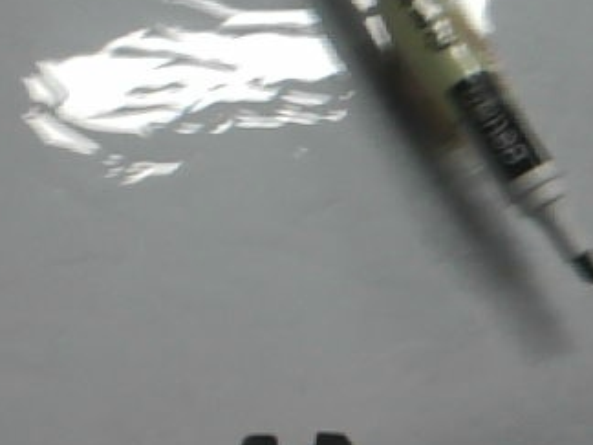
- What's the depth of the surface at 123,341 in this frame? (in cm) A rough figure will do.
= 21
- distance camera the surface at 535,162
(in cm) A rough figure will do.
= 22
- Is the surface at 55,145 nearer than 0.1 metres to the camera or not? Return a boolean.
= false
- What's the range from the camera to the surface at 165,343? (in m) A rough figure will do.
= 0.21
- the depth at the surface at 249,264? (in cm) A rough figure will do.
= 22
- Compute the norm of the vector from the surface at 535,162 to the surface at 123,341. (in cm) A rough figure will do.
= 11
